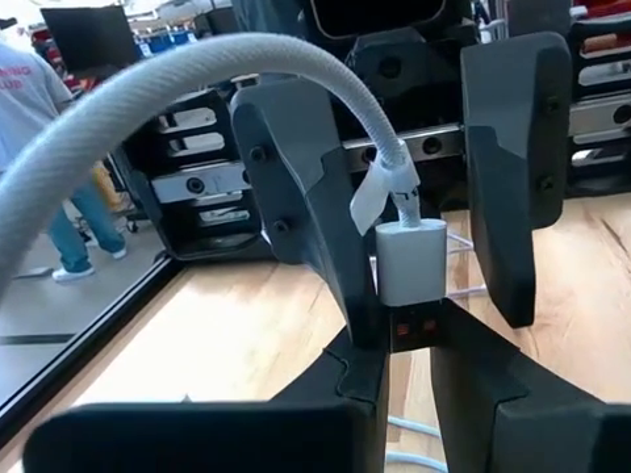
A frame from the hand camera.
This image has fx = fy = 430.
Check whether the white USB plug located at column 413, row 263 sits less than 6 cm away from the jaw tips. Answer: yes
